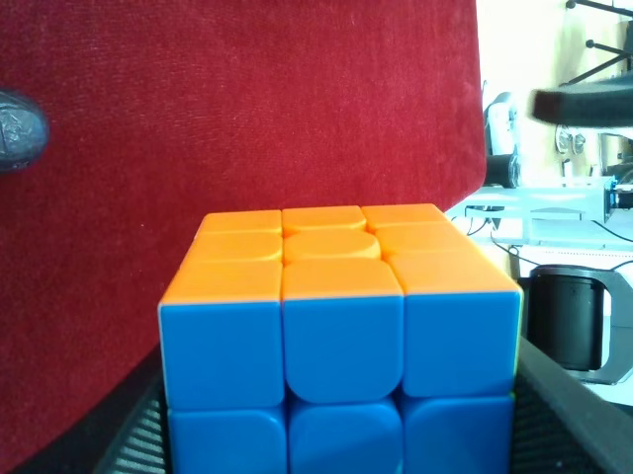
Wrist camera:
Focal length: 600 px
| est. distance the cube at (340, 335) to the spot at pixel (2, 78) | 294 millimetres |
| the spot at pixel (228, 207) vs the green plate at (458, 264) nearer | not found |
